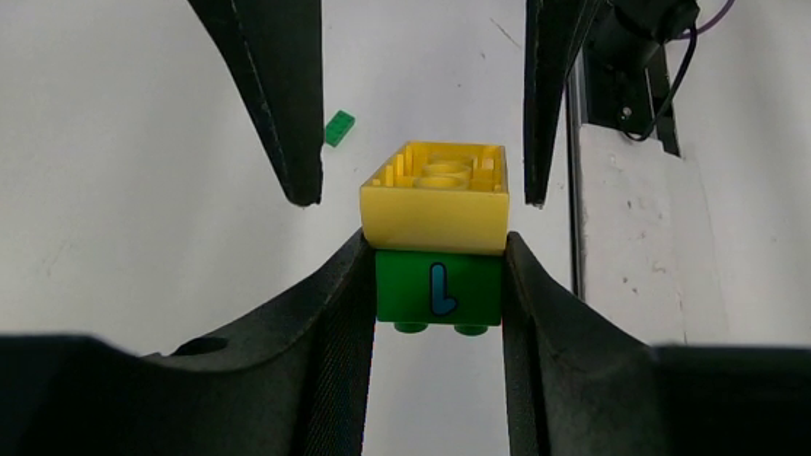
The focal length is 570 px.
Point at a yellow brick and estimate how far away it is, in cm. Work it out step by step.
Location: (438, 197)
Opposite edges: (362, 193), (507, 200)
Size in the image = sqrt((507 - 362)^2 + (200 - 193)^2) = 145 px
Actual size ≈ 3.1 cm
Depth = focal length * actual size / size in the image = 570 * 3.1 / 145 = 12.2 cm
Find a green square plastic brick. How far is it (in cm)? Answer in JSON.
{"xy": [341, 124], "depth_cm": 50.1}
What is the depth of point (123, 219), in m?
0.42
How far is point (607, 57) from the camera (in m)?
0.60
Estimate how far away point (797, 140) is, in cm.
66.1
